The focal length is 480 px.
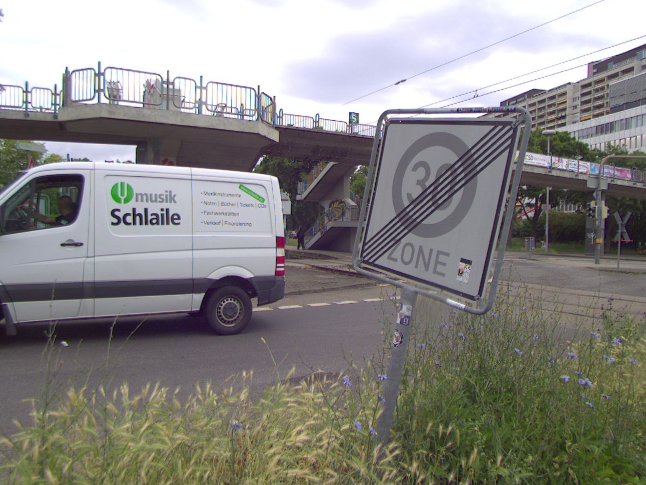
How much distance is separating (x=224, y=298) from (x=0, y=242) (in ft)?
9.52

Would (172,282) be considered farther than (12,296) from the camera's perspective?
Yes

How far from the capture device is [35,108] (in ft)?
59.9

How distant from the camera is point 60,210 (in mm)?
6060

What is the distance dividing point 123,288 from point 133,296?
6.7 inches

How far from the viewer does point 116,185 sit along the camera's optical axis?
624 cm

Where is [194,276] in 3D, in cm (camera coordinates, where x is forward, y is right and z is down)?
(673, -182, 45)

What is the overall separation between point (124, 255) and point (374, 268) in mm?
4604

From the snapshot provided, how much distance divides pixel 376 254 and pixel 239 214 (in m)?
4.68

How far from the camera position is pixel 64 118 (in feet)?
39.4

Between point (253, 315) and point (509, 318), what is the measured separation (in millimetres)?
4396

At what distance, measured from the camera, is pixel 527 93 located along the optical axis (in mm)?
2154

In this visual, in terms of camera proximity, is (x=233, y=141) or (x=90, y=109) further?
(x=233, y=141)

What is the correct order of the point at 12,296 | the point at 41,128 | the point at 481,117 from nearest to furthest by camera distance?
the point at 481,117 < the point at 12,296 < the point at 41,128

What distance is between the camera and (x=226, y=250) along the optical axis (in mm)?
6909

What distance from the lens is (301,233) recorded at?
113 ft

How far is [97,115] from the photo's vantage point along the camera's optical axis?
11.7 meters

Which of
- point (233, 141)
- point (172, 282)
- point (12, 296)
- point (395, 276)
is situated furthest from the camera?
point (233, 141)

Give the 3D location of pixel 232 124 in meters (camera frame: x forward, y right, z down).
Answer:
(13.05, -2.49, -3.11)

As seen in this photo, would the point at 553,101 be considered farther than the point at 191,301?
No

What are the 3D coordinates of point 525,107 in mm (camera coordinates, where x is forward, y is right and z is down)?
(2186, 906, -584)

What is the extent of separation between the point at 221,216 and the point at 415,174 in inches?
190

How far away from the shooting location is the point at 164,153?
14.9 meters
